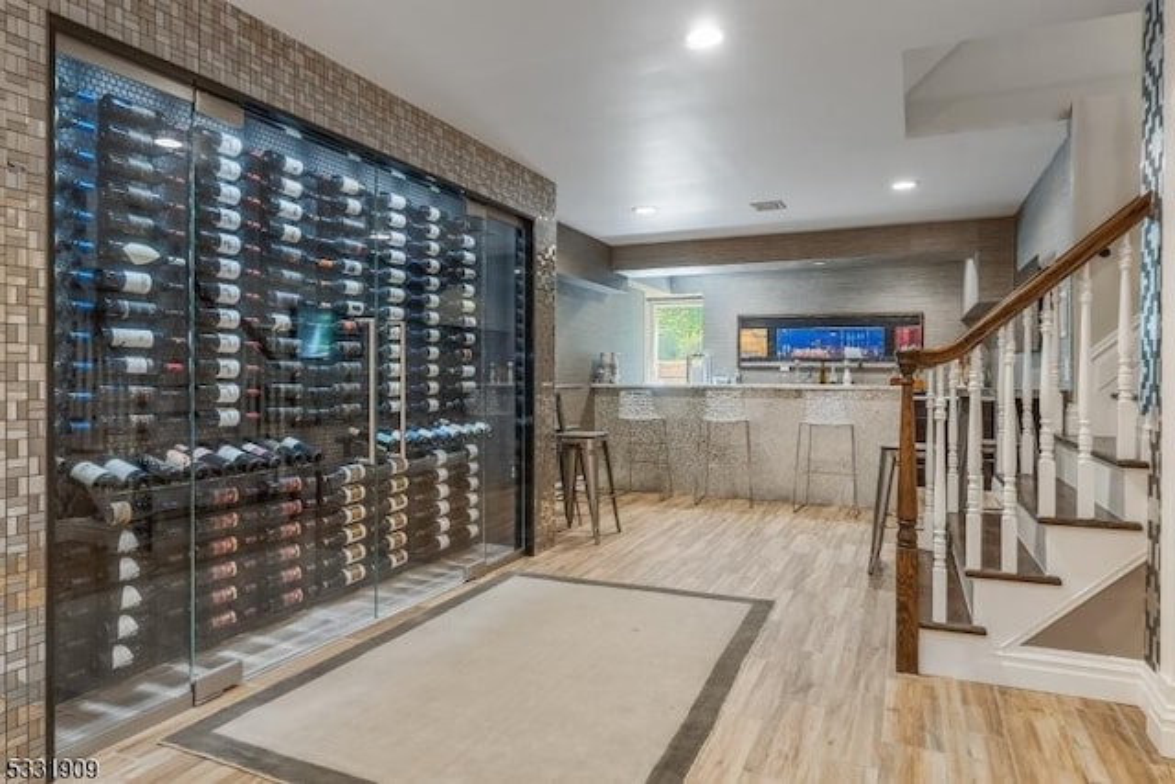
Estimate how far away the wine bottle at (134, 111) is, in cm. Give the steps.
Edge pixels: (98, 102), (162, 124)
Real size: about 22.4 cm
Apparent size = sqrt((162 - 98)^2 + (124 - 102)^2) = 68 px
Focal length: about 700 px
Depth = focal length * real size / apparent size = 700 * 22.4 / 68 = 230.6 cm
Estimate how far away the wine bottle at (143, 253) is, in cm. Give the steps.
Edge pixels: (100, 249), (186, 260)
Real size: about 29.1 cm
Apparent size = sqrt((186 - 100)^2 + (260 - 249)^2) = 87 px
Depth = focal length * real size / apparent size = 700 * 29.1 / 87 = 234.1 cm
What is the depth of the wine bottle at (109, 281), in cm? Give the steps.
Edge pixels: (65, 275), (154, 283)
Real size: about 29.8 cm
Apparent size = sqrt((154 - 65)^2 + (283 - 275)^2) = 89 px
Depth = focal length * real size / apparent size = 700 * 29.8 / 89 = 234.4 cm
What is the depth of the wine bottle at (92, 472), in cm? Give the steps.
Edge pixels: (75, 463), (116, 486)
Real size: about 14.9 cm
Apparent size = sqrt((116 - 75)^2 + (486 - 463)^2) = 47 px
Depth = focal length * real size / apparent size = 700 * 14.9 / 47 = 221.9 cm
